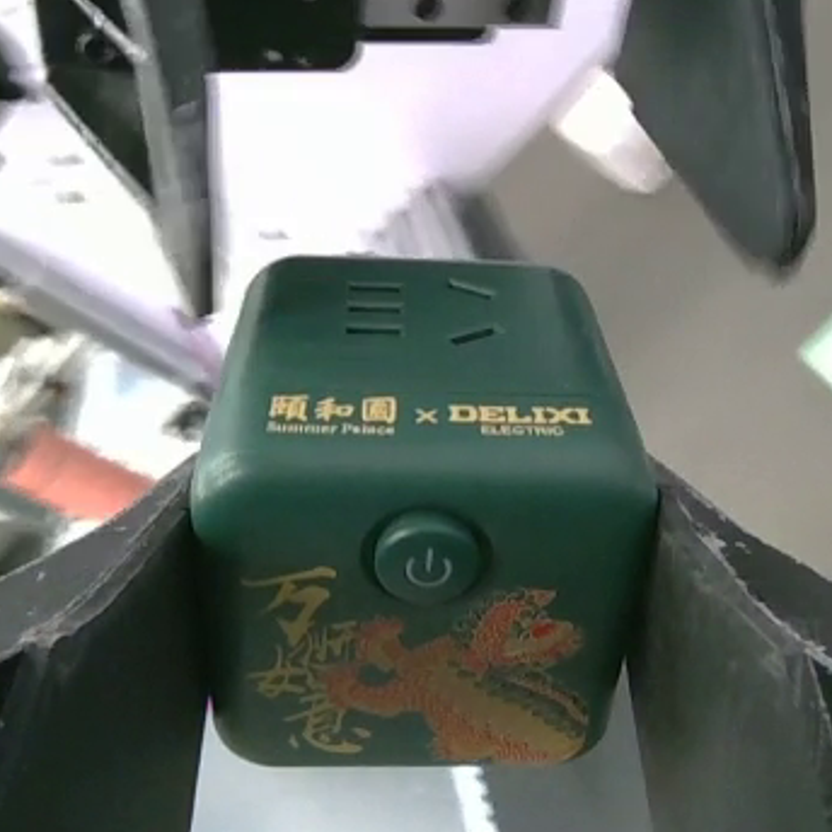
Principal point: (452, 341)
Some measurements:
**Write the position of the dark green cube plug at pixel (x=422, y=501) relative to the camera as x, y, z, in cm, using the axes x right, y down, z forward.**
(-0.3, 1.8, 10.9)

